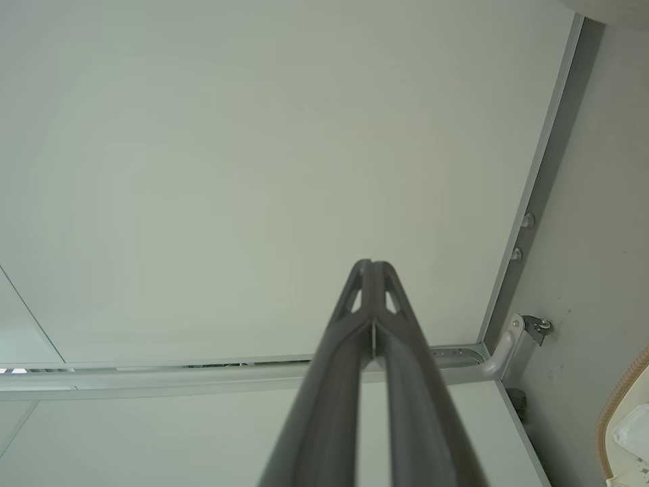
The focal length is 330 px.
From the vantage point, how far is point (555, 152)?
666 mm

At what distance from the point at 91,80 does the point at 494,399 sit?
40.96 inches

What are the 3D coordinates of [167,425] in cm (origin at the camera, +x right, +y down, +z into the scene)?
(-33.3, 38.9, 73.7)

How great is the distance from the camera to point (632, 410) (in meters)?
0.356

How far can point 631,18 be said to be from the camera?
0.794 ft

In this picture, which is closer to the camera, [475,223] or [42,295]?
[475,223]

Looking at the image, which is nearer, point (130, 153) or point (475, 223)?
point (130, 153)

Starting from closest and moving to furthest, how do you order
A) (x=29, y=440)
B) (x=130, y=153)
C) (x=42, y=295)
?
(x=130, y=153) → (x=29, y=440) → (x=42, y=295)

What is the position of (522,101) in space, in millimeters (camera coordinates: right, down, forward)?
(370, -265, 573)

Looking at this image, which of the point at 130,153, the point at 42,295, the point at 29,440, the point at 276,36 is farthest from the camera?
the point at 42,295

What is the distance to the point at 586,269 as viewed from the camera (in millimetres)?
582

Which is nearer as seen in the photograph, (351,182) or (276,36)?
(276,36)

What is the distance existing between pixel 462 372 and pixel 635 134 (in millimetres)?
621

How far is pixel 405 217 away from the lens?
71.3cm

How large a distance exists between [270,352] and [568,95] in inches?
36.87

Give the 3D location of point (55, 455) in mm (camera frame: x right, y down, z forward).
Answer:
(-533, 421, 685)

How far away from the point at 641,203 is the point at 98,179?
0.947 m

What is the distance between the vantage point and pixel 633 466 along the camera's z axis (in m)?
0.360

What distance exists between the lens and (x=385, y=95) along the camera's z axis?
58.4cm

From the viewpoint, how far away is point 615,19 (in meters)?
0.264

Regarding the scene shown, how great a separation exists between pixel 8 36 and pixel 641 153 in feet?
3.329

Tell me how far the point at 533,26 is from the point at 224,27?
513 mm

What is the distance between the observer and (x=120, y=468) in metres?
0.666
